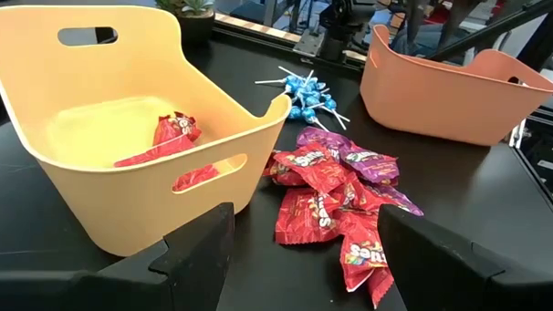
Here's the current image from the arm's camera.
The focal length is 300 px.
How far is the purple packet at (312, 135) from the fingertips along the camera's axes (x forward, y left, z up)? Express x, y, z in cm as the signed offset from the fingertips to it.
(28.2, -3.2, 6.1)
